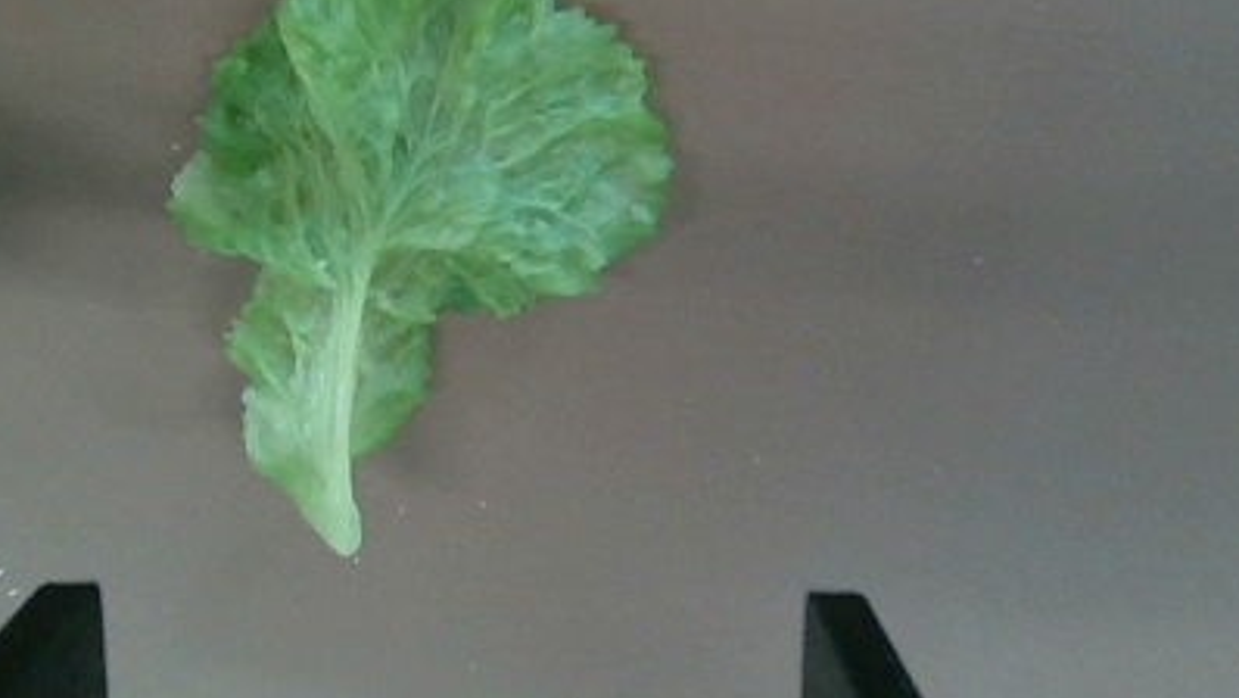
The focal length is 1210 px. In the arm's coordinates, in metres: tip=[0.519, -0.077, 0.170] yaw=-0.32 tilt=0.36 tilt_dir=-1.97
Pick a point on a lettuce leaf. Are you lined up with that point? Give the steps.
Lettuce leaf: at (428, 141)
Going straight down, the gripper lands at: (508, 149)
Offset right in the image ≈ -0.020 m
Offset up in the image ≈ 0.003 m
Image right, in the arm's axes = (cos(yaw), sin(yaw)) = (cos(-0.32), sin(-0.32)) = (0.949, -0.315)
Image up, in the arm's axes = (-sin(yaw), cos(yaw)) = (0.315, 0.949)
Move = offset right · image right + offset up · image up = -0.020 · (0.949, -0.315) + 0.003 · (0.315, 0.949) = (-0.018, 0.009) m
New position = tip + move = (0.519, -0.077) + (-0.018, 0.009) = (0.501, -0.068) m
Distance to move = √((-0.018)² + 0.009²) = 0.02012 m
Lined up (within 0.02 m)? 0.02012 ≥ 0.02, so no
